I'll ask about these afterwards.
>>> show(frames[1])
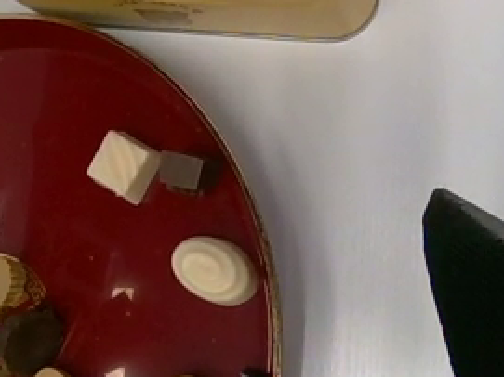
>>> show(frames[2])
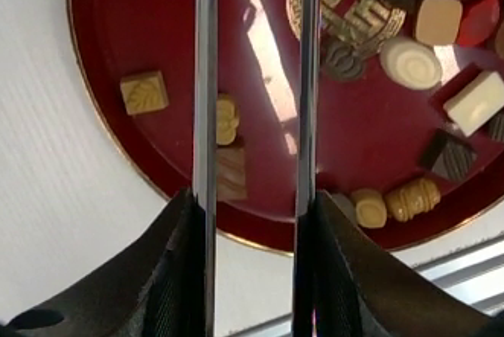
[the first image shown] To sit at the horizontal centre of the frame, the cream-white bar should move right.
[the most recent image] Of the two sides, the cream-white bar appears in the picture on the right.
